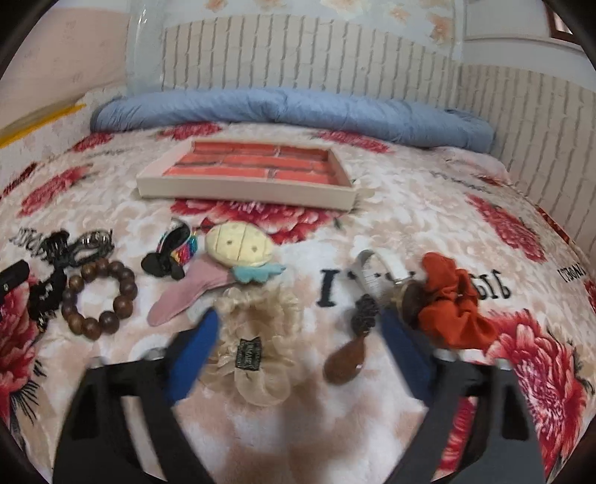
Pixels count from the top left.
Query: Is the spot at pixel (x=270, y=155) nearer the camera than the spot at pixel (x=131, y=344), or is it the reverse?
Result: the spot at pixel (x=131, y=344)
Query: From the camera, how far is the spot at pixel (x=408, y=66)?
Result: 92.3cm
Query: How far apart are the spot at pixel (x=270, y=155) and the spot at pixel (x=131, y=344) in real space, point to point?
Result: 44.1cm
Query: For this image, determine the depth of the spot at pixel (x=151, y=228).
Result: 24.1cm
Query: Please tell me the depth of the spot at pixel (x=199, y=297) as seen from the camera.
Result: 17.8cm
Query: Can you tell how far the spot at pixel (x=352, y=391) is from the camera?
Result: 12.5cm
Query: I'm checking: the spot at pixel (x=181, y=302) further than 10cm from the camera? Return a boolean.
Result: true
